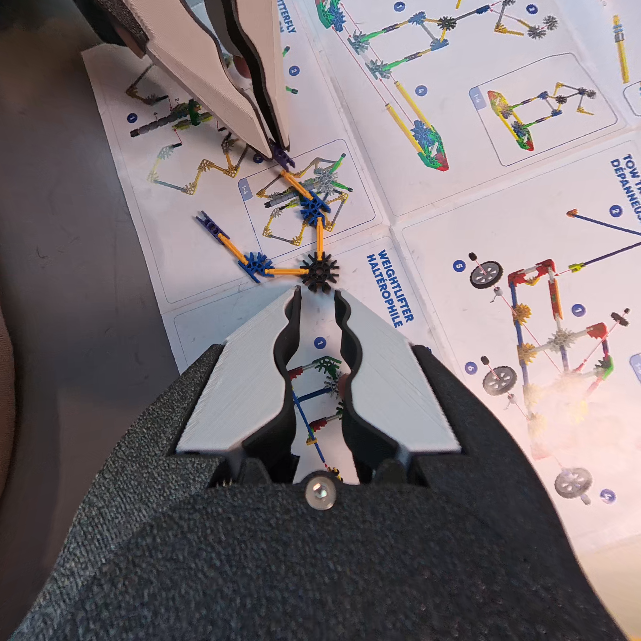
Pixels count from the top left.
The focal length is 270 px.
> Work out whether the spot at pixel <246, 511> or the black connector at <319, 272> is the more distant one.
The black connector at <319, 272>.
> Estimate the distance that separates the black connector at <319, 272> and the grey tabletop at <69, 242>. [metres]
About 0.157 metres.
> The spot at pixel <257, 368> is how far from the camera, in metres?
About 0.086 metres.
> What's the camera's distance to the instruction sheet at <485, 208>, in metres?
About 0.153 metres.
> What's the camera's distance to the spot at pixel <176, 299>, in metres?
About 0.160 metres.
